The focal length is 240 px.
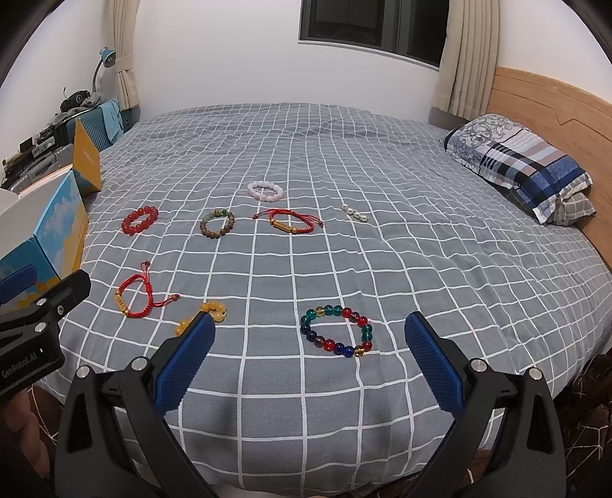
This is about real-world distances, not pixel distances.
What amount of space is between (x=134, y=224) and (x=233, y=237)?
0.665 ft

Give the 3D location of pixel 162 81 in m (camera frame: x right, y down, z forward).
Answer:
(-0.854, -0.953, 0.874)

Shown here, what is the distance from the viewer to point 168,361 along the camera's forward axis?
0.07m

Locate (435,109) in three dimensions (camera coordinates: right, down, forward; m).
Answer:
(0.728, -0.829, 1.078)

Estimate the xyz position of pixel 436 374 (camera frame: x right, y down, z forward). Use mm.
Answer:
(48, 48, 73)

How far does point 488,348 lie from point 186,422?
30.2 centimetres

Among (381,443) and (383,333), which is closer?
(381,443)

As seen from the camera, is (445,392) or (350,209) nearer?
(445,392)

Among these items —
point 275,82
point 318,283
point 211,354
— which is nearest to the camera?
point 211,354

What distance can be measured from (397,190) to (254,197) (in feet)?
1.01

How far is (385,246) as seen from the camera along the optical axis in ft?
1.10

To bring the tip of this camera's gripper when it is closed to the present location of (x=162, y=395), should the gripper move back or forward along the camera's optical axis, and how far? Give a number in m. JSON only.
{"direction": "back", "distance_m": 0.076}

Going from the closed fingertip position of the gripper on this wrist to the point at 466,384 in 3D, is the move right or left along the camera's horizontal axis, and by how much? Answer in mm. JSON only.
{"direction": "right", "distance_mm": 50}

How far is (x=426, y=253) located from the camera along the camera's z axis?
32.9cm

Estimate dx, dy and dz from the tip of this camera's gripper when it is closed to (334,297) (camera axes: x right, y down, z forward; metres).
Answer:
(0.023, 0.015, 0.125)

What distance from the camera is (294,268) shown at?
28.4cm

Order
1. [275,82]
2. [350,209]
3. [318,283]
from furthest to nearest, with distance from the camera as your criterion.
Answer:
[275,82], [350,209], [318,283]

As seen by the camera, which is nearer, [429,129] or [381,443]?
[381,443]

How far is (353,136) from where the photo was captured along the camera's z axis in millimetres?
872

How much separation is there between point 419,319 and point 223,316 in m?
0.19

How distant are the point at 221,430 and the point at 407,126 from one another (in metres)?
1.28

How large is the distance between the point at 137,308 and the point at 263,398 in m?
0.18

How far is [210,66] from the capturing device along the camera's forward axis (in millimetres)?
885

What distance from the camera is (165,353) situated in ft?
0.23

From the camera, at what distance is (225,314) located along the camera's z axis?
220mm

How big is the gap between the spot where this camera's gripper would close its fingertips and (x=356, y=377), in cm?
9.5

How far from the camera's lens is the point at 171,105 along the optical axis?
38.65 inches
